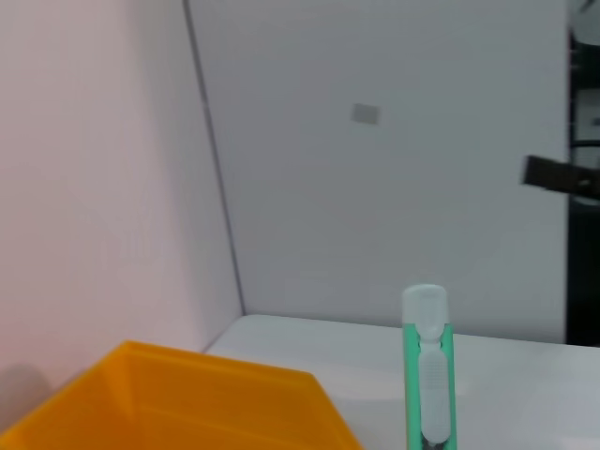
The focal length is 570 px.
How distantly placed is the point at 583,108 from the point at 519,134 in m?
1.645

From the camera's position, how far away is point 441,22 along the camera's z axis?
564 mm

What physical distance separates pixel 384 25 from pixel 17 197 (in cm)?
38.1

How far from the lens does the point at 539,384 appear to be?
563mm

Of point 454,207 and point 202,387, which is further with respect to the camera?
point 454,207

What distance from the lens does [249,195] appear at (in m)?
0.707

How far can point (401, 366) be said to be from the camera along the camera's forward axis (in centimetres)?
61.7

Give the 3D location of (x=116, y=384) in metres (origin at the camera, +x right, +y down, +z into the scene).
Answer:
(-0.147, 0.131, 0.479)

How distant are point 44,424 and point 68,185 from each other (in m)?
0.202

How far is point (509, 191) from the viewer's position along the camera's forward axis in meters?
0.603

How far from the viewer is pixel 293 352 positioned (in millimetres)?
669

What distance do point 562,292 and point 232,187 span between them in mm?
395

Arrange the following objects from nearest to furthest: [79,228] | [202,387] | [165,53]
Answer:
[202,387] → [79,228] → [165,53]

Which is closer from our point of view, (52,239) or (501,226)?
(52,239)

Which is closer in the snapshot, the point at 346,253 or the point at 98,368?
the point at 98,368

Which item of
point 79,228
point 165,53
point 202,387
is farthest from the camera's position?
point 165,53

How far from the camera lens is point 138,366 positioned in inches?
18.96

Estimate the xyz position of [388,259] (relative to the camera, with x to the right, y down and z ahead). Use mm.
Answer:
(112, 38, 674)

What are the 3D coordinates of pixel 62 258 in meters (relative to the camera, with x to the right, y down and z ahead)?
(-0.203, 0.027, 0.504)

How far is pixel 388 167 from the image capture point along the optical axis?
2.078 ft

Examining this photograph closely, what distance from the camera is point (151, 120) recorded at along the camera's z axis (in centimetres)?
60.1

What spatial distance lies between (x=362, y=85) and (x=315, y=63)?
0.186ft

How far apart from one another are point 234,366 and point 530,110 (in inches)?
14.91
